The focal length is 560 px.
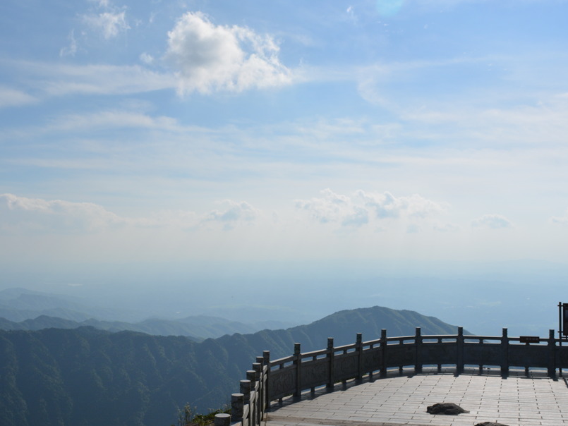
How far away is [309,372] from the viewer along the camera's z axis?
16.7m

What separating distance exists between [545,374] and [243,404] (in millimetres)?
14805

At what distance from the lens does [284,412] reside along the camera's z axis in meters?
14.5

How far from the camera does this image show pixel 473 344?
2145 centimetres

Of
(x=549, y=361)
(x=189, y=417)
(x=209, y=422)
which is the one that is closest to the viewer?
(x=209, y=422)

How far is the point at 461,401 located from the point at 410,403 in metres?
1.46

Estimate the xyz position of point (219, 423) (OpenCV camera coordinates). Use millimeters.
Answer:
(-827, 2677, 7064)

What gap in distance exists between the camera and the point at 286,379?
15803 millimetres

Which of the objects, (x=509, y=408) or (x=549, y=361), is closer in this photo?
(x=509, y=408)

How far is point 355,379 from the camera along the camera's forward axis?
62.0ft

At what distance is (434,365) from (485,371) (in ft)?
6.15

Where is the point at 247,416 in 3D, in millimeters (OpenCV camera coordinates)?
(-628, 3465, 9488)

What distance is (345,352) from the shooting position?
62.6ft

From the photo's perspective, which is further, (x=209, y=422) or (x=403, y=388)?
(x=403, y=388)

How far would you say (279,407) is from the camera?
15113mm

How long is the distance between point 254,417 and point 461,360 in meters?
12.8

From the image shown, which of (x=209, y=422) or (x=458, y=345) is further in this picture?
(x=458, y=345)

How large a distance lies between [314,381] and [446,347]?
23.3 ft

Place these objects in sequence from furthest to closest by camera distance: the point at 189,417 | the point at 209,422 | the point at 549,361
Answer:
1. the point at 549,361
2. the point at 189,417
3. the point at 209,422

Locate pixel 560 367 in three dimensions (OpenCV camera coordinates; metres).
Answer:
(9.76, 5.50, 20.39)

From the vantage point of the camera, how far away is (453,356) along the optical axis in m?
21.5

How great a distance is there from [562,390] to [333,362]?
680 cm

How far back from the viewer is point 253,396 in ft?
35.0
